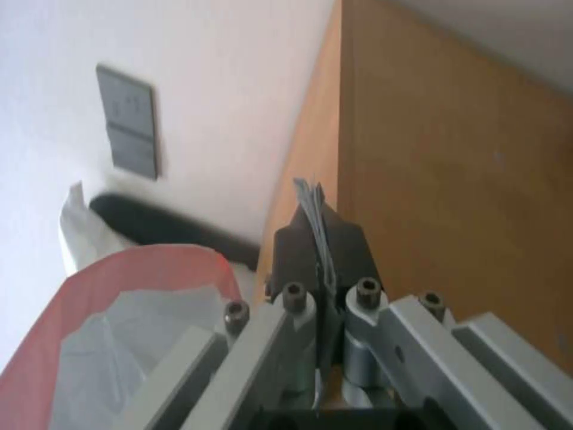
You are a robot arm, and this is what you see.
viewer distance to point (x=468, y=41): 36 cm
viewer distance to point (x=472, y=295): 18 cm
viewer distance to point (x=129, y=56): 44 cm
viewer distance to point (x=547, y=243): 22 cm
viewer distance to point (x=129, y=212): 65 cm
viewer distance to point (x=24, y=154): 60 cm
